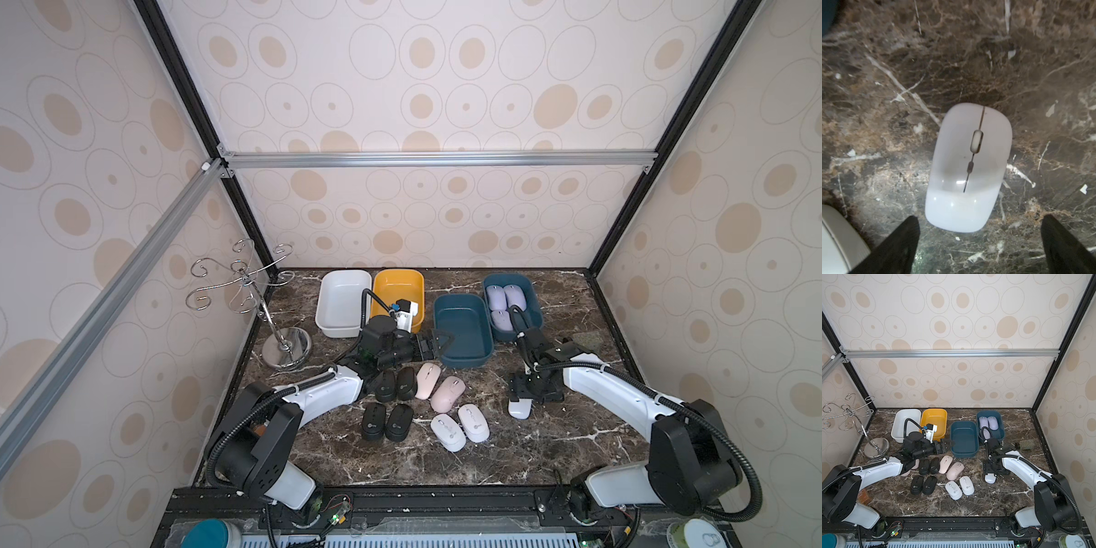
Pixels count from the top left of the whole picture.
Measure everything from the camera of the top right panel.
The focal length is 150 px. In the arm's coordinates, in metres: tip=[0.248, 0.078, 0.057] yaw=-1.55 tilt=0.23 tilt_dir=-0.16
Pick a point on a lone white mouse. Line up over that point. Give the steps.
Lone white mouse: at (968, 166)
Spot straight below the gripper: (979, 197)
Offset right in the image ≈ -0.008 m
Offset up in the image ≈ 0.025 m
Image right, in the arm's axes = (cos(yaw), sin(yaw)) = (cos(-1.55), sin(-1.55)) = (0.021, -1.000)
Image up, in the arm's axes = (-sin(yaw), cos(yaw)) = (1.000, 0.021)
Move = offset right × image right + offset up × image up = -0.008 × (0.021, -1.000) + 0.025 × (1.000, 0.021) = (0.025, 0.009) m
Goal = tip + move = (0.248, 0.078) + (0.025, 0.009) = (0.273, 0.087) m
Distance to move = √(0.025² + 0.009²) = 0.027 m
Lined up already (within 0.02 m)? 0.027 ≥ 0.02, so no
